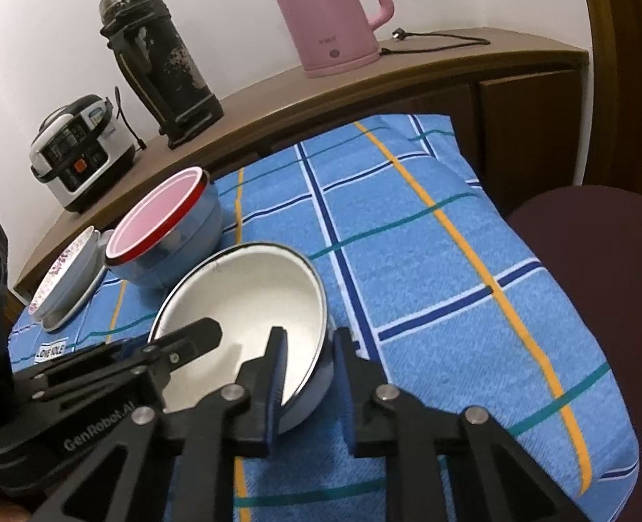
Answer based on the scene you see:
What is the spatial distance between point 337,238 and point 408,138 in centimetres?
18.9

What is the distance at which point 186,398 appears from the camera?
0.134 metres

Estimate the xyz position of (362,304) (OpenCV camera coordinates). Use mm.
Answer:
(24, 25, 172)

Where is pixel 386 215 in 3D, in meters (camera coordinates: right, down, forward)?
(0.050, -0.035, 0.219)

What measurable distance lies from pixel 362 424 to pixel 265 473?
8.6cm

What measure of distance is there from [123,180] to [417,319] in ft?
1.806

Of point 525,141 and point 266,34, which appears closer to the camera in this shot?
point 525,141

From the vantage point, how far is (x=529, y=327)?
124mm

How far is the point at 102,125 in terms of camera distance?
400 millimetres

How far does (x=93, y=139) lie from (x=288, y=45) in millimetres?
510

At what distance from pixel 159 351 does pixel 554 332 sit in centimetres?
19.8

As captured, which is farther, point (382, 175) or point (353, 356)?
point (382, 175)

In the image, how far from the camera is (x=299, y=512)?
0.098 metres

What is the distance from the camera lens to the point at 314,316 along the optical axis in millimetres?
148

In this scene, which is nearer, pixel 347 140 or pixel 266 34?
pixel 347 140

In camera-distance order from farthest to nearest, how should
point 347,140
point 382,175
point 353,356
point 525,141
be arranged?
point 525,141 > point 347,140 > point 382,175 > point 353,356

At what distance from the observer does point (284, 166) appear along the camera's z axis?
1.072ft

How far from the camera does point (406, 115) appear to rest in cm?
34.5

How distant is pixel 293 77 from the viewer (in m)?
0.511

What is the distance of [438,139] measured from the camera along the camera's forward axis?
0.311 metres

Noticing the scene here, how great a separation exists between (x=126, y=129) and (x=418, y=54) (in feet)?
1.971

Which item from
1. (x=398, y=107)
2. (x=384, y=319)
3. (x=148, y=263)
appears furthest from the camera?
(x=398, y=107)

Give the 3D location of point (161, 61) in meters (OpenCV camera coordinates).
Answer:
(-0.249, -0.320, 0.338)
